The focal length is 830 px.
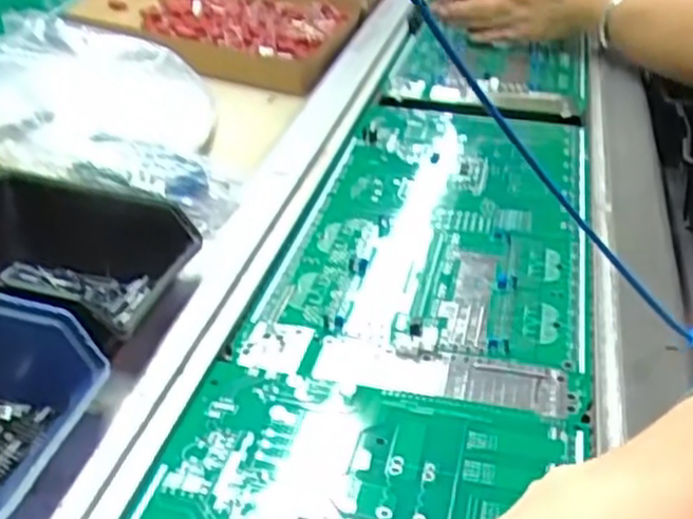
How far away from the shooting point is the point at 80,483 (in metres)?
0.348

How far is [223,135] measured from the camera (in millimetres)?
754

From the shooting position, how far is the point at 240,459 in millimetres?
375

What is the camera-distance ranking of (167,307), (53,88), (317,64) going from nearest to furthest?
1. (167,307)
2. (53,88)
3. (317,64)

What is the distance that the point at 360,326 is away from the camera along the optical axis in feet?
1.534

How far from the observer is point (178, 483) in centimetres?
36.4

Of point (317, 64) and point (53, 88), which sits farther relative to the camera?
point (317, 64)

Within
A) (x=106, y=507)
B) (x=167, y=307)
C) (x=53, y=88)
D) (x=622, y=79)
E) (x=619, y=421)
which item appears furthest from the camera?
(x=622, y=79)

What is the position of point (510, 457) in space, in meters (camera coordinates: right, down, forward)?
(0.074, 0.090, 0.375)

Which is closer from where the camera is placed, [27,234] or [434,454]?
[434,454]

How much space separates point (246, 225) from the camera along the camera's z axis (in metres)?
0.543

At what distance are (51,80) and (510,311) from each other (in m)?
0.385

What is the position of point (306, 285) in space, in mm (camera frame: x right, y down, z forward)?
(-24, 16, 501)

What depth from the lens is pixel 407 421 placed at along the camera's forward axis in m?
0.398

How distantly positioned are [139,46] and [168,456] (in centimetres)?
38.9

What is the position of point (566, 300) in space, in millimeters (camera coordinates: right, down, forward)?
(129, 24, 484)

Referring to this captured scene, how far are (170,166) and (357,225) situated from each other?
0.418ft

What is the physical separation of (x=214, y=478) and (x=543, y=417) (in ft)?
0.514

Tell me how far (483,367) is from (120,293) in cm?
20.6

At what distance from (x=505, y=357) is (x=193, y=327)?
0.165 m

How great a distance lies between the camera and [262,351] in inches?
17.38

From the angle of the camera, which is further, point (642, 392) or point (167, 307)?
point (167, 307)

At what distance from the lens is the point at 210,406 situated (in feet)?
1.327
